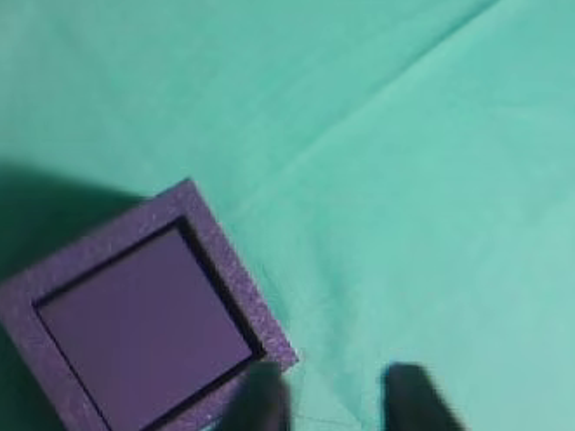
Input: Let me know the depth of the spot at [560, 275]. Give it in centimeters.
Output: 45.1
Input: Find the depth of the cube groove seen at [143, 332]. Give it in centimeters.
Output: 32.3
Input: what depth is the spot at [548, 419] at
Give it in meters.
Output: 0.438
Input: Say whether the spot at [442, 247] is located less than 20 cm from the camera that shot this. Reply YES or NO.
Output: NO
